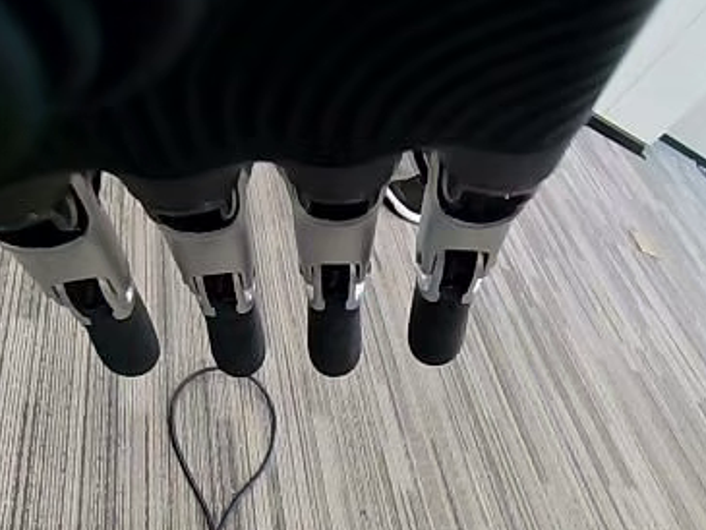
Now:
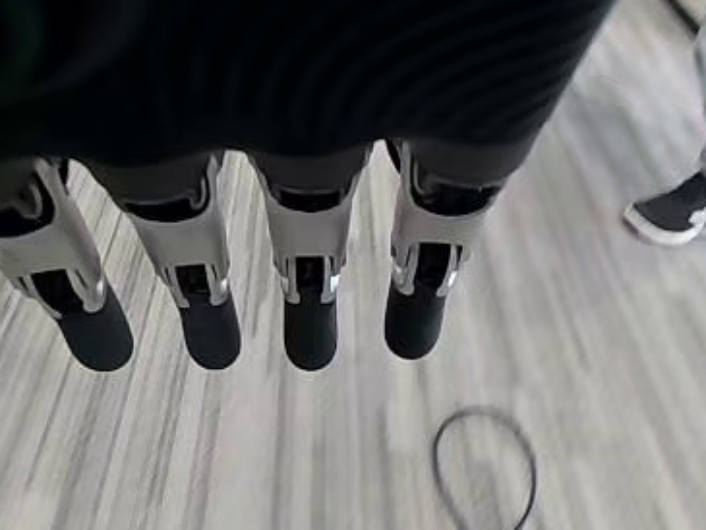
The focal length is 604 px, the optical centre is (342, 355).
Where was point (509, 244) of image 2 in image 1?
[269, 208]
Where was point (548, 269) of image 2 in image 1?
hidden
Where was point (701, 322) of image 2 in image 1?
hidden
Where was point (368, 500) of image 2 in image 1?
[89, 460]
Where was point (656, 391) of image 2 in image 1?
[392, 354]
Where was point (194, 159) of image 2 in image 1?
on the gripper
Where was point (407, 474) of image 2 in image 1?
[137, 433]
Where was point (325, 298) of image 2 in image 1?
on the gripper
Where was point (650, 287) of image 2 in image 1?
[397, 260]
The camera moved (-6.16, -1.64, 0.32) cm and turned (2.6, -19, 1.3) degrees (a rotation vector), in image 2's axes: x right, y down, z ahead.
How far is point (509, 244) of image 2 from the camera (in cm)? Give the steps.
In image 1: (269, 208)
Lens distortion: small
With the camera's turn undone = (269, 208) rotated by (-2.6, 19, -1.3) degrees = (468, 234)
Shift in x = 468 - 509 = -41 px
Pixels from centre = 468 - 342 = 126 px
Depth = (focal length · move right - pixels from centre · move ahead) / shift = (604 · (-6.16) - 126 · 0.32) / (-41) = (-3720.64 - 40.32) / (-41) = -3760.96 / (-41) = 91.7 cm
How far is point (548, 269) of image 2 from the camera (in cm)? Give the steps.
In image 1: hidden, so can't triangulate
Depth by eye ≈ 91.6 cm
